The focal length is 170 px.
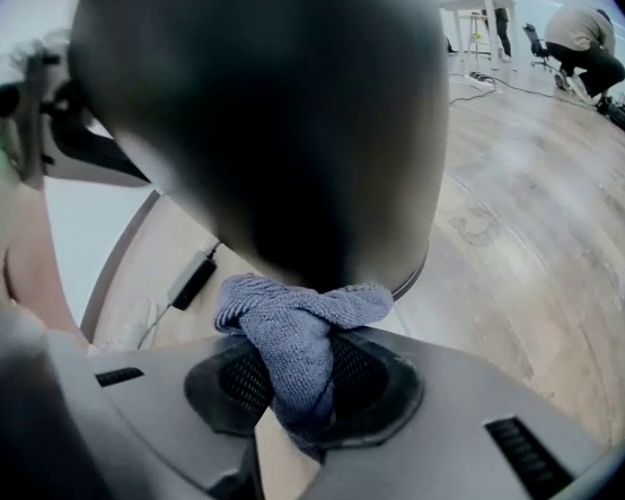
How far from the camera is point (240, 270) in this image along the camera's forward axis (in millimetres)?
283

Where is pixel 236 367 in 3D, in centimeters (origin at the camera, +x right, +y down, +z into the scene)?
(-3.1, 5.0, 6.1)

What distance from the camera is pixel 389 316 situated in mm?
167

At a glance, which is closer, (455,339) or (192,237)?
(455,339)

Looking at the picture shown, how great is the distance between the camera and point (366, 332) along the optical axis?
84mm

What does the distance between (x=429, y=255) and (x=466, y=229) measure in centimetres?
6.6

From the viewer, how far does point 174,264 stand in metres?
0.383

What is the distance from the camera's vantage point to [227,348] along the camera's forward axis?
0.067 metres

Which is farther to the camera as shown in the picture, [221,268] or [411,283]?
[221,268]

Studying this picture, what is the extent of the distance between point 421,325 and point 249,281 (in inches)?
6.53

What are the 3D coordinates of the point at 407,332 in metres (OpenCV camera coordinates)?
(0.095, 0.084, 0.152)

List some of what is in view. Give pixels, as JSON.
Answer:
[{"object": "blue-grey cloth", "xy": [304, 330]}, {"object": "person", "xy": [584, 33]}]

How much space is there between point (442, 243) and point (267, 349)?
0.216 m

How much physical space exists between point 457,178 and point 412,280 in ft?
0.643

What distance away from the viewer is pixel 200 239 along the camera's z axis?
39.3 cm

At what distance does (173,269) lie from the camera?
1.231 ft

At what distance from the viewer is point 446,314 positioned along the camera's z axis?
14.4cm

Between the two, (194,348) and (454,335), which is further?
(454,335)
